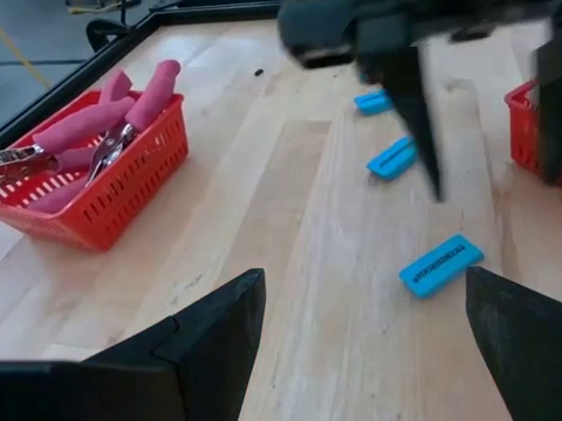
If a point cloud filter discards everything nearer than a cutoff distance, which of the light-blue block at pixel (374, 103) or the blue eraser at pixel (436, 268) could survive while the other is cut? the light-blue block
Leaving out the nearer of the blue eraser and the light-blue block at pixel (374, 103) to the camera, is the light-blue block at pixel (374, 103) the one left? yes
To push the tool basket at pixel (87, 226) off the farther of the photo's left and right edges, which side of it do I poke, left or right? left
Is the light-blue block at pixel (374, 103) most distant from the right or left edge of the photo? left
